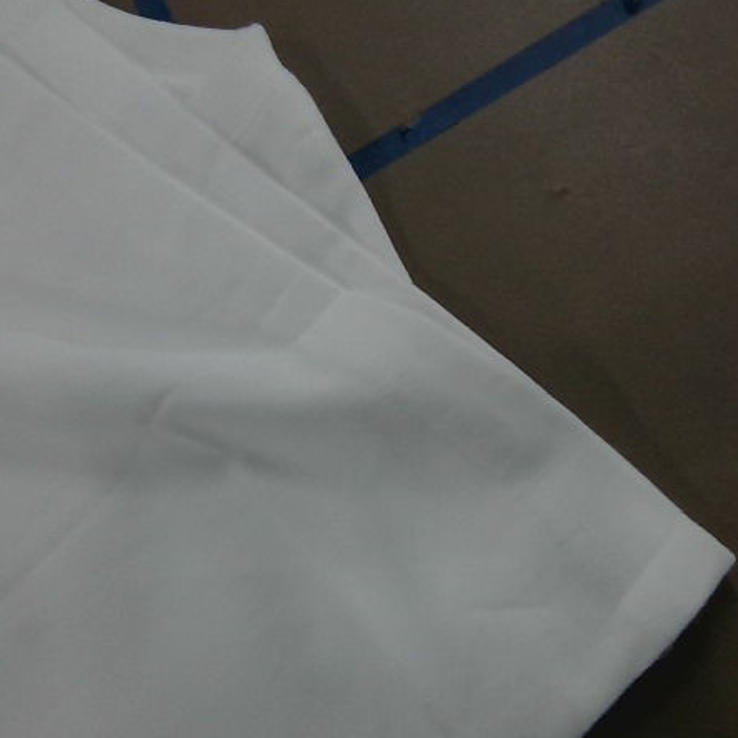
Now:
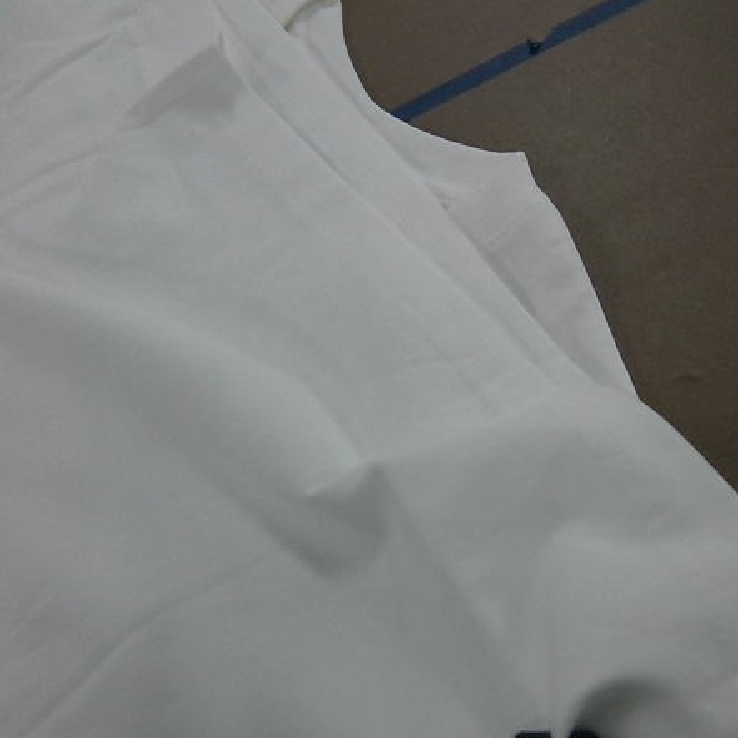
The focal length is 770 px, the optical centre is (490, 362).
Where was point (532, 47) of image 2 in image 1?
[627, 2]
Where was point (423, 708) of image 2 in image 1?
out of view
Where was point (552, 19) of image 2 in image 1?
out of view
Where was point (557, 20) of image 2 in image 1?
out of view
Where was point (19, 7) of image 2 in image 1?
out of view
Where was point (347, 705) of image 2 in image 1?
out of view
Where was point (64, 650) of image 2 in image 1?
out of view
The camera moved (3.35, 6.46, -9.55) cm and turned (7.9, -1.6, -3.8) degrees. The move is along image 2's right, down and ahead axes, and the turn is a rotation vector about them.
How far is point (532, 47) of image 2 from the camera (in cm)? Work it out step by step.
Match in image 1: (627, 2)
Lens distortion: small
With the camera's turn undone = (627, 2) rotated by (-7.9, 1.6, 3.8) degrees = (661, 132)
Disparity in x = 661 − 532 = 129 px
Pixels from centre = 661 − 490 = 171 px
Depth = (focal length × move right − pixels from centre × move ahead) ÷ disparity = (770 × 3.35 − 171 × (-9.55)) ÷ 129 = (2579.5 − (-1633.05)) ÷ 129 = 4212.55 ÷ 129 = 32.7 cm
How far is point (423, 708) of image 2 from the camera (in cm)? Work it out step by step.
Match in image 1: out of view, so can't triangulate
Depth ≈ 21.3 cm
